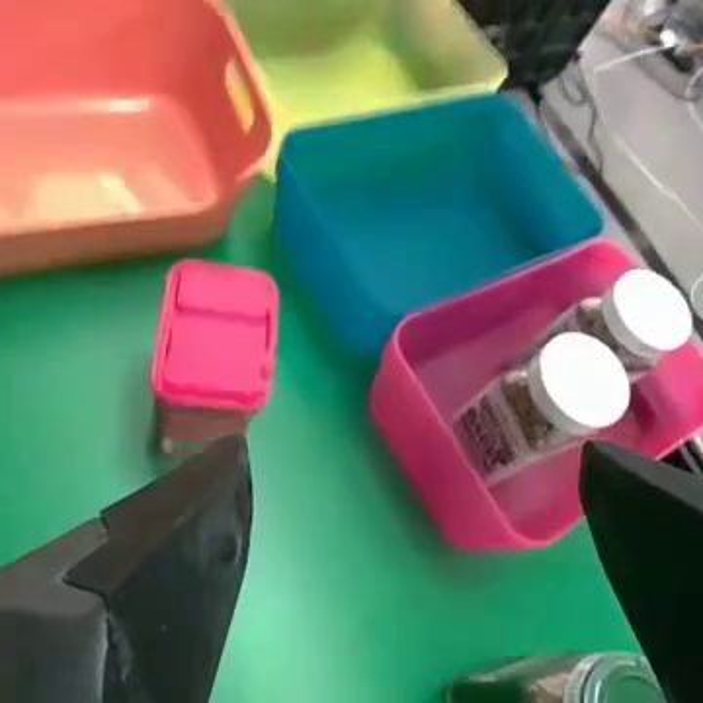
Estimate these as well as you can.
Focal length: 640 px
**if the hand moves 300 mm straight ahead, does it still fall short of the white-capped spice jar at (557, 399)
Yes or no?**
No.

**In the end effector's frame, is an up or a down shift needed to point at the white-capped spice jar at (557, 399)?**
For pointing at the white-capped spice jar at (557, 399), the required vertical shift in the gripper's own frame is down.

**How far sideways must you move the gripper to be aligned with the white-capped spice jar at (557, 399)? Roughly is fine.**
The left-right offset of the white-capped spice jar at (557, 399) with respect to the end effector is 7 cm right.

